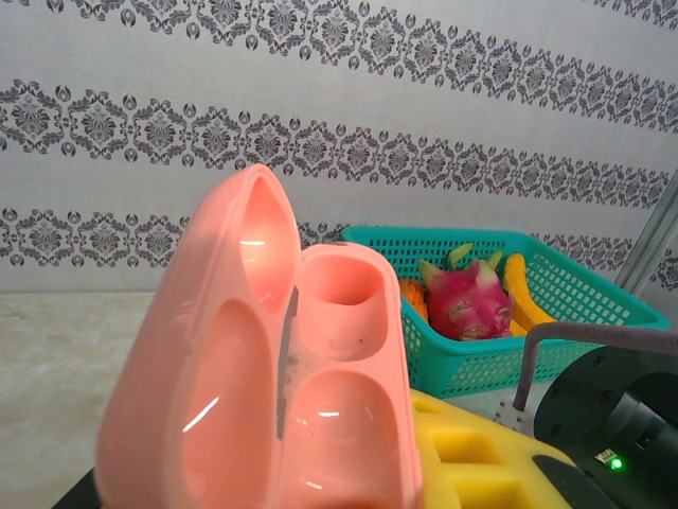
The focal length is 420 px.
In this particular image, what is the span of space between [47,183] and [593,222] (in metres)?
0.84

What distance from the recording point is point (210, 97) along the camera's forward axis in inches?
17.93

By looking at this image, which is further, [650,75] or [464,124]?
[650,75]

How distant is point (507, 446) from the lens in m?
0.07

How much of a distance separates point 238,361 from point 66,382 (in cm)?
40.9

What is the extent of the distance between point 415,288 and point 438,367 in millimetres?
155

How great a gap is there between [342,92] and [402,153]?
0.387 feet

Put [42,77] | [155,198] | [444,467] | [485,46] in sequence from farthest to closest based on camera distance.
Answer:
[485,46]
[155,198]
[42,77]
[444,467]

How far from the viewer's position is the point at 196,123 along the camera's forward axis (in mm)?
463

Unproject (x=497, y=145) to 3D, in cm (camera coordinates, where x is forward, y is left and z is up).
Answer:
(60.4, -24.1, 16.3)

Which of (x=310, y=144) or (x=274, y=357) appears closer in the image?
(x=274, y=357)

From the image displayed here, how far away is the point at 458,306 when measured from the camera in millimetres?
492

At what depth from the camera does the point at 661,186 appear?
2.480 feet

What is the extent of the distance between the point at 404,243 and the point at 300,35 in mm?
304

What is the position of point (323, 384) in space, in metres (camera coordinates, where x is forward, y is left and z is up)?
(0.067, 0.001, -0.020)

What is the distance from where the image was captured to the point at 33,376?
383mm

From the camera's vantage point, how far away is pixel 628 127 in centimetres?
66.6

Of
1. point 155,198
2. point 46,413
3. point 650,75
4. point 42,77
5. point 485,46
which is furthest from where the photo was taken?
point 650,75

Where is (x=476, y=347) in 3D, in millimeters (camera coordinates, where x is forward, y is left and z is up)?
(374, -130, -80)

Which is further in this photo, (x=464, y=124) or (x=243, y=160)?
(x=464, y=124)

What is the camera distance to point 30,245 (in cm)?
46.7

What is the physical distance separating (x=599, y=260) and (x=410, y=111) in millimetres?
530

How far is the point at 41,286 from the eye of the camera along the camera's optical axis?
49.2 cm
